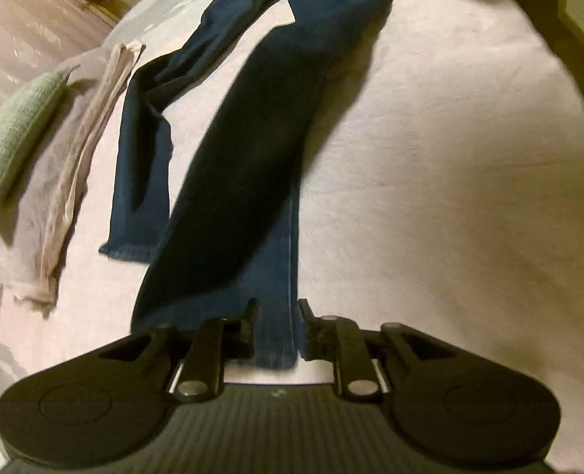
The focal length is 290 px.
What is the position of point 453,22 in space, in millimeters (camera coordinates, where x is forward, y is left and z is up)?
(226, -188, 248)

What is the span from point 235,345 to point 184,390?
0.036 m

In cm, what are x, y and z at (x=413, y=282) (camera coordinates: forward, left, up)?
(18.7, -8.4, -3.1)

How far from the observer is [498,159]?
177mm

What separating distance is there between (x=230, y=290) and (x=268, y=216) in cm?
6.9

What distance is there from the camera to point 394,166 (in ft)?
0.705

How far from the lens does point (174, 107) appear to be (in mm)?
419

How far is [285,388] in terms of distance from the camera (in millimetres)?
63

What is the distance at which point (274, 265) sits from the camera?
0.233 meters

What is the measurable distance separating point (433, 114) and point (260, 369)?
25.5 centimetres

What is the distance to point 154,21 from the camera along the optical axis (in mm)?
730

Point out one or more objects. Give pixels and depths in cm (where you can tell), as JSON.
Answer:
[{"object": "pale pink bed", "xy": [423, 183], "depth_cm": 20.2}, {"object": "jeans", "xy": [225, 191]}]

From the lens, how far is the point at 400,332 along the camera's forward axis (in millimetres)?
90

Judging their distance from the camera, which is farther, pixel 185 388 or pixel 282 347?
pixel 282 347

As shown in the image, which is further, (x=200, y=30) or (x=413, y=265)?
(x=200, y=30)

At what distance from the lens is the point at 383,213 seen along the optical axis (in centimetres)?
21.0

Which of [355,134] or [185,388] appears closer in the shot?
[185,388]

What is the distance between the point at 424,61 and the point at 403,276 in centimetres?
20.9
